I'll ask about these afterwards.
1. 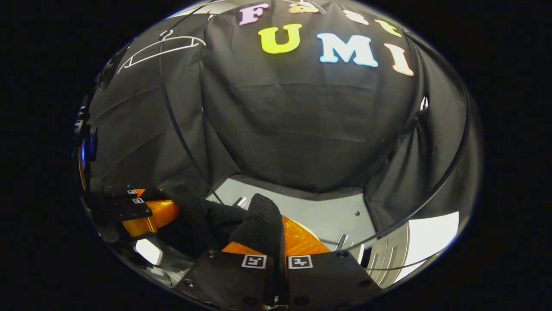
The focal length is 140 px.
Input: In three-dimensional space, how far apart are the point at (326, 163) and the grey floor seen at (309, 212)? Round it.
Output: approx. 36 centimetres
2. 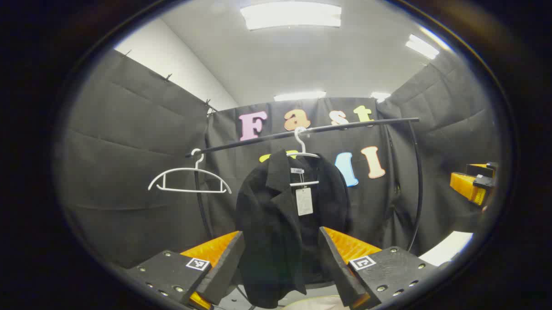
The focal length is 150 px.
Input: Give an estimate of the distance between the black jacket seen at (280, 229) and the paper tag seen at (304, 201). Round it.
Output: approx. 18 centimetres
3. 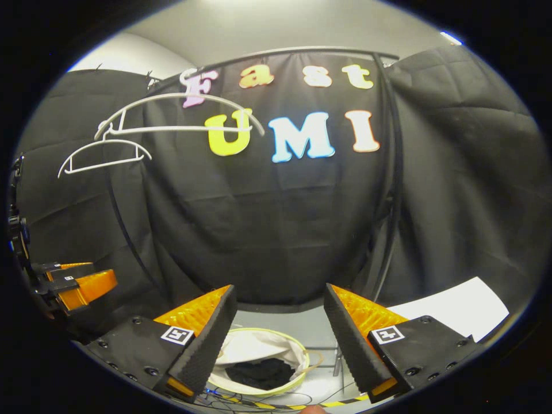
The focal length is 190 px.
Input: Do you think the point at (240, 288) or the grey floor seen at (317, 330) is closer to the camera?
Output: the grey floor seen at (317, 330)
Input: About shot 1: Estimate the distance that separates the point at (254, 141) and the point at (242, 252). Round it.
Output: approx. 85 centimetres
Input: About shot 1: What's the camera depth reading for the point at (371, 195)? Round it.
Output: approx. 81 centimetres
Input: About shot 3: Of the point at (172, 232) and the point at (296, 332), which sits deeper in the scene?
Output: the point at (172, 232)
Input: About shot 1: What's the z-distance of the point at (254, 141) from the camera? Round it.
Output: approx. 89 centimetres
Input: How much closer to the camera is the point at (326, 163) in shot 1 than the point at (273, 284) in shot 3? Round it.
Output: 16 centimetres
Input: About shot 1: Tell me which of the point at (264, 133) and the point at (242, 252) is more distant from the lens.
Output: the point at (264, 133)
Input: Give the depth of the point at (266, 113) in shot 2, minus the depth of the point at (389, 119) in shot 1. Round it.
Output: 90 centimetres
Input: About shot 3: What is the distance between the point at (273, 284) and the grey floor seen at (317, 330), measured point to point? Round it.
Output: approx. 40 centimetres
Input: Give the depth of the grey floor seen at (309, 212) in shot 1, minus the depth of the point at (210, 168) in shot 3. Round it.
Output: -15 centimetres
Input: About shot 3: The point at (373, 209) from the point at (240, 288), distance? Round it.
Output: approx. 93 centimetres
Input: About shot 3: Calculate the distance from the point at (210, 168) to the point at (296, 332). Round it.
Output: approx. 110 centimetres
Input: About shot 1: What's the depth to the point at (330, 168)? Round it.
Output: approx. 85 centimetres
